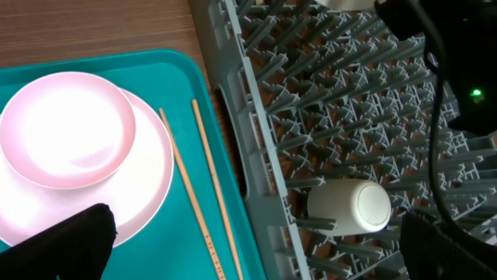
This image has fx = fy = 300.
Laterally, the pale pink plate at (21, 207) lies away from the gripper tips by 0.241 metres to the left.
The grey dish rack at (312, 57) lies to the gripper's right.
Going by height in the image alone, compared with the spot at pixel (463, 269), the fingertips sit higher.
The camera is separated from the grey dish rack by 0.455 metres.
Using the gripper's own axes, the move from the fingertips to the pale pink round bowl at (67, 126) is 0.215 metres to the left, 0.088 metres down and 0.224 metres forward.
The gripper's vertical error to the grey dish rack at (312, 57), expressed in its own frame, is 0.051 metres down.
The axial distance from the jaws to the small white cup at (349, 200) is 0.193 metres.
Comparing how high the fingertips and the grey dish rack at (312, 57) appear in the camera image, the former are lower.
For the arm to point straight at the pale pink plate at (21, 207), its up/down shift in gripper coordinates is 0.147 metres down.
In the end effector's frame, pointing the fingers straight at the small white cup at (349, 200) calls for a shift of 0.103 metres to the right and 0.166 metres down.
